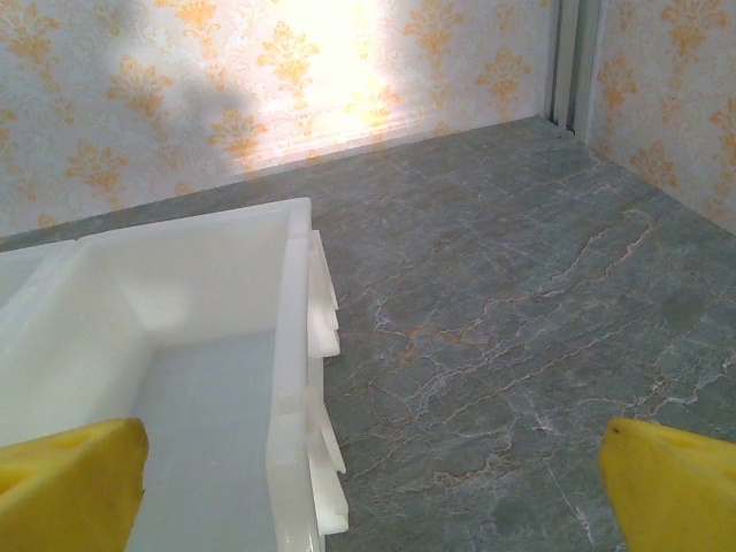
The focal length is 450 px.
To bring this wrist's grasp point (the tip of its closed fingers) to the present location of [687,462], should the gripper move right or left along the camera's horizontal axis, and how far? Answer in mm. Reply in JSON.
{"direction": "right", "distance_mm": 50}

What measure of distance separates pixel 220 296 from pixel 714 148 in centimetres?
36.8

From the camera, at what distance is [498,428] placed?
0.197 m

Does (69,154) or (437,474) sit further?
(69,154)

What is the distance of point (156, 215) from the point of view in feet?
1.376

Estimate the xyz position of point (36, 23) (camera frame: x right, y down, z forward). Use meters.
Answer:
(-0.282, -0.209, 0.374)

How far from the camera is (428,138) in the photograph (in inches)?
19.50

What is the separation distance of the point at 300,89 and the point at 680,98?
332mm

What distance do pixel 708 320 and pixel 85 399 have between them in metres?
0.304

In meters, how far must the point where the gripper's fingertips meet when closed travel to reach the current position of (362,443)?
0.116

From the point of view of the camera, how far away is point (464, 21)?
437 millimetres

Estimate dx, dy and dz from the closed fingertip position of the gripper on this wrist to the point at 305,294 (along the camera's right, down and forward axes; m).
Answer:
(-0.026, -0.027, 0.076)

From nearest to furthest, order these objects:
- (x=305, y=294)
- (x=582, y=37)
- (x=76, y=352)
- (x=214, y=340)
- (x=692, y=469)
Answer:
1. (x=692, y=469)
2. (x=305, y=294)
3. (x=76, y=352)
4. (x=214, y=340)
5. (x=582, y=37)

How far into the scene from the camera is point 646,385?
0.662 feet

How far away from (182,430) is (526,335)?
18.0 centimetres

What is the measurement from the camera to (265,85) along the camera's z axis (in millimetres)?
436

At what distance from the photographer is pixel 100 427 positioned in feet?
0.278

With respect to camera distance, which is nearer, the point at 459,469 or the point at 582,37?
the point at 459,469

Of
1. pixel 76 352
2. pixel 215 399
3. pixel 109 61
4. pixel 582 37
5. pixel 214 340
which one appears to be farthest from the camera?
pixel 582 37

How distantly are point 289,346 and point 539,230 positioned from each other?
0.221 metres

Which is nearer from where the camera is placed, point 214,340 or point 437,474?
point 437,474

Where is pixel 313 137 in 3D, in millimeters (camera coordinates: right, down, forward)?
(-62, -142, 472)

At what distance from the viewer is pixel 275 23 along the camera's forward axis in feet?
1.341

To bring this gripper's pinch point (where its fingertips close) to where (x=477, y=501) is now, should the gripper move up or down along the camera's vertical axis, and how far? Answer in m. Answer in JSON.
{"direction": "down", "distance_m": 0.054}

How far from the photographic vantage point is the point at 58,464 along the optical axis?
7.1cm

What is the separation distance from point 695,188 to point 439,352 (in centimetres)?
28.2

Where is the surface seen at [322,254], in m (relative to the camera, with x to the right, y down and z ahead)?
(-0.023, -0.008, 0.208)
